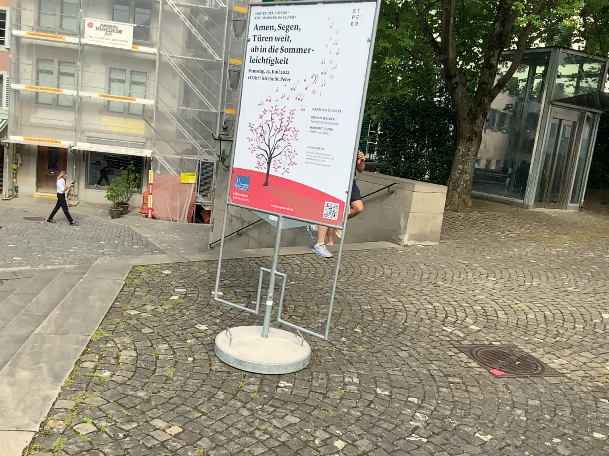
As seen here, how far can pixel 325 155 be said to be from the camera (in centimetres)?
335

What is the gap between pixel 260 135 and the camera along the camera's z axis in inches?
143

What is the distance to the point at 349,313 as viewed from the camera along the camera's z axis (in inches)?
179

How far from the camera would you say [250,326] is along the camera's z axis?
381cm

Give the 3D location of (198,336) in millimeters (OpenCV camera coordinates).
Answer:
(-701, 723, 3657)

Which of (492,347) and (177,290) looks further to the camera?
(177,290)

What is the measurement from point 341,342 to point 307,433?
129 cm

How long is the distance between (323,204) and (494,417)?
155 centimetres

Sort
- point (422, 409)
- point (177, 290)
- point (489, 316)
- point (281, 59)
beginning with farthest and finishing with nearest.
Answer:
point (489, 316) → point (177, 290) → point (281, 59) → point (422, 409)

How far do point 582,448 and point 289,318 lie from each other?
2.08 m

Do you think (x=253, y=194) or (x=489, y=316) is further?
(x=489, y=316)

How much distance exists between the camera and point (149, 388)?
2884mm

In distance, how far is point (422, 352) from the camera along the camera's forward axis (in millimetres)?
3936

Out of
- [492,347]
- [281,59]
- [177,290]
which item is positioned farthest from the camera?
[177,290]

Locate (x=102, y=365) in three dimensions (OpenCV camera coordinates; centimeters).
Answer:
(-112, 76, 305)

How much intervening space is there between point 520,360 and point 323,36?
2646 mm

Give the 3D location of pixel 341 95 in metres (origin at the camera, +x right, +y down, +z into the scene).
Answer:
(0.22, -0.78, 3.26)

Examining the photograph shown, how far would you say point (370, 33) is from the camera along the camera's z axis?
3.18m

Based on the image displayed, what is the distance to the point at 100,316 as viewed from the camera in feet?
12.0

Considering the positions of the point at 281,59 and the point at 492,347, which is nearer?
the point at 281,59

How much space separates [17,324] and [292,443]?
2.26 metres

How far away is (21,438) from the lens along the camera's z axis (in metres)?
2.31

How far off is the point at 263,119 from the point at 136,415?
76.8 inches
